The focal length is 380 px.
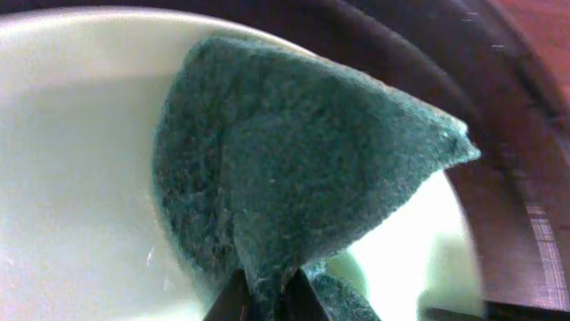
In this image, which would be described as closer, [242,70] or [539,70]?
[242,70]

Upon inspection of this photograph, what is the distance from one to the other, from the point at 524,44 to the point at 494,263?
87mm

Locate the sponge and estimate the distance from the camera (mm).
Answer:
[291,179], 102 mm

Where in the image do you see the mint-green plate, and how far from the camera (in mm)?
(33, 179), 86 mm

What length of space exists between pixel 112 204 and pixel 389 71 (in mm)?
95

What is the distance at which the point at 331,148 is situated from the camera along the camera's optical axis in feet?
0.348

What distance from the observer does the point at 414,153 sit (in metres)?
0.111

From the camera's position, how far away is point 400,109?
109 mm

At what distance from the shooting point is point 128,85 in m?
0.101

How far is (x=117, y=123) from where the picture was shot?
0.332ft

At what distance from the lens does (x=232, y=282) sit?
8.3 centimetres

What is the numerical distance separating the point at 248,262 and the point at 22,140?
0.201 feet

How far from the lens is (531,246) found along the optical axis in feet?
0.530

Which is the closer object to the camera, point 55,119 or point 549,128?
point 55,119

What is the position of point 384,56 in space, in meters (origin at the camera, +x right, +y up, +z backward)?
(0.032, 0.034, -0.124)

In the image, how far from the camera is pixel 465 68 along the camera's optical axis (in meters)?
0.139

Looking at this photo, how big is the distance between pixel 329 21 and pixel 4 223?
10.3cm

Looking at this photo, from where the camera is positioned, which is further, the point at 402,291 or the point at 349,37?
the point at 402,291

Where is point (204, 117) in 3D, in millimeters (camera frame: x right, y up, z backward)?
(-23, 12, -107)
